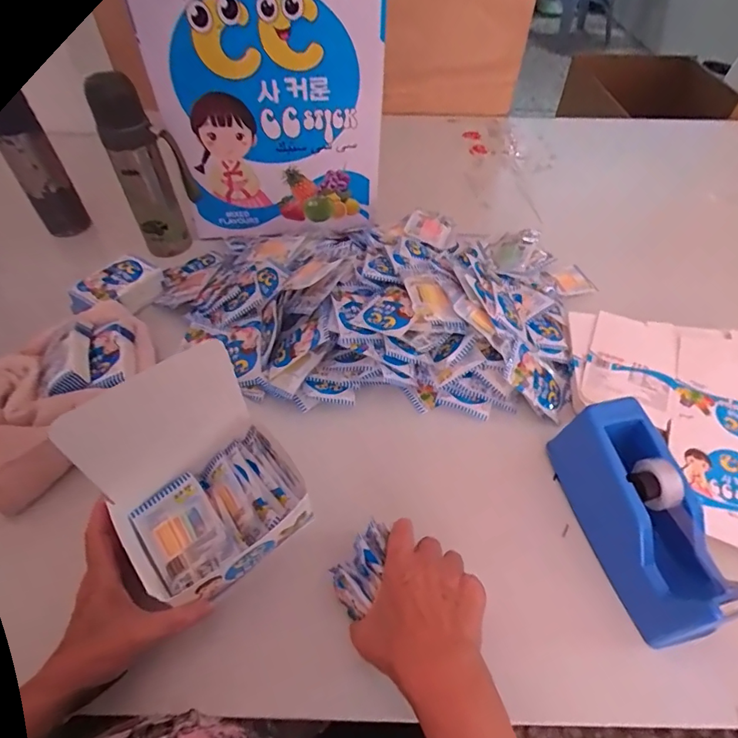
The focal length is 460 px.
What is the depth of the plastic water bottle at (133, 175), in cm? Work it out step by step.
Edge pixels: (107, 71), (186, 249)
Real span ≈ 26.4 cm
Span in the image = √((186 - 107)² + (249 - 71)²) = 195 px
Depth = focal length · real span / span in the image = 460 · 26.4 / 195 = 62.3 cm
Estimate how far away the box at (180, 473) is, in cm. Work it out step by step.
Edge pixels: (124, 381), (241, 578)
Real span ≈ 19.2 cm
Span in the image = √((241 - 124)² + (578 - 381)²) = 229 px
Depth = focal length · real span / span in the image = 460 · 19.2 / 229 = 38.6 cm
